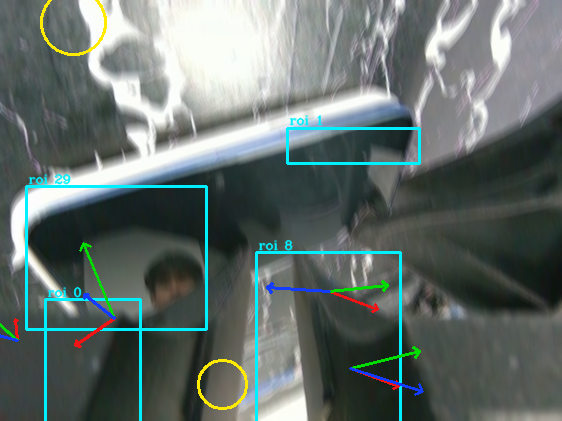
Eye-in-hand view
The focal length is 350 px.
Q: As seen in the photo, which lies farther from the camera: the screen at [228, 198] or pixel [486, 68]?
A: Pixel [486, 68].
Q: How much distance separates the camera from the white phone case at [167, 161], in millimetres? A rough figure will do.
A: 111mm.
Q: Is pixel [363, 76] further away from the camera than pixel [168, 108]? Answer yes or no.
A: Yes.
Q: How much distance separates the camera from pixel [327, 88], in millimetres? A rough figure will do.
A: 135mm.
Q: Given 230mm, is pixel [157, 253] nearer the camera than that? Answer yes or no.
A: Yes.
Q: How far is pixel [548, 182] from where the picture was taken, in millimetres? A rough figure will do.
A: 108mm.
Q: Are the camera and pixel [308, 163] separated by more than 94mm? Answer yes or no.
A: Yes.
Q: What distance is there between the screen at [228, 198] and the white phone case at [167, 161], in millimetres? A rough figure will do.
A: 27mm.
